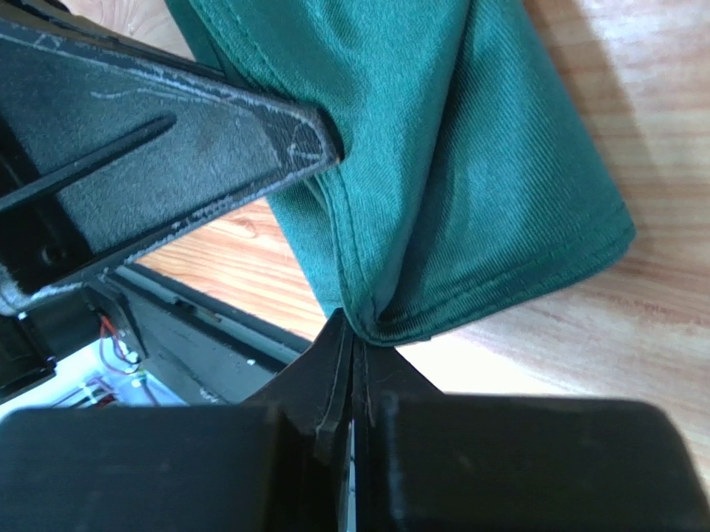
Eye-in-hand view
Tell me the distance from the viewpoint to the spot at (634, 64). Approx. 8.5 cm.
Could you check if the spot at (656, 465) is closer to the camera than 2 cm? Nope.
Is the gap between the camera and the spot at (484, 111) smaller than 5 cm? Nope.
